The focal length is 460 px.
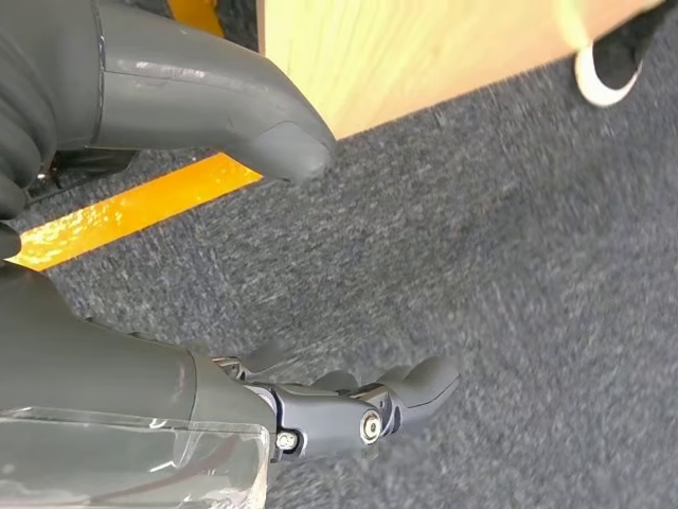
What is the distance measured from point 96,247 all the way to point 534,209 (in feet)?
2.38

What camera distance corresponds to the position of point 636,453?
0.83 metres

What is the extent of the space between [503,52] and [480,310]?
1.335 ft

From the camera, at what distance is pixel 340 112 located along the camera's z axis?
57.7cm

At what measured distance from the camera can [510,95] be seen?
0.79 meters

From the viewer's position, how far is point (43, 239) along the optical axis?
27.04 inches

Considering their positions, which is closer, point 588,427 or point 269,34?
point 269,34

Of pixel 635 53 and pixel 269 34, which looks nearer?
pixel 269 34

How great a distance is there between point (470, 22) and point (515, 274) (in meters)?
0.48

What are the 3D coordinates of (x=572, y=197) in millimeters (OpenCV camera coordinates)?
(413, -100, 809)

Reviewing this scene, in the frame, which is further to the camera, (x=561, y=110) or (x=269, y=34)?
(x=561, y=110)

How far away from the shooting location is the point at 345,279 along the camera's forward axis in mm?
756

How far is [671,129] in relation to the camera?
0.83m

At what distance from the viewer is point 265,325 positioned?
738mm

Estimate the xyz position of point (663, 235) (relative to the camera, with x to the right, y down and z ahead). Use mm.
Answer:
(594, -34, 834)

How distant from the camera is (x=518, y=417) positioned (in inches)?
31.37

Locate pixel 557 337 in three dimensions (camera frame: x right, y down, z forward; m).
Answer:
(0.387, 0.148, 0.806)

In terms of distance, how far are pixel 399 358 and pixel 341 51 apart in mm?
529

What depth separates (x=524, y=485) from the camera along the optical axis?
2.619 ft

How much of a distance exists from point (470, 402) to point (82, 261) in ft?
2.22

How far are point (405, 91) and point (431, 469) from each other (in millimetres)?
612
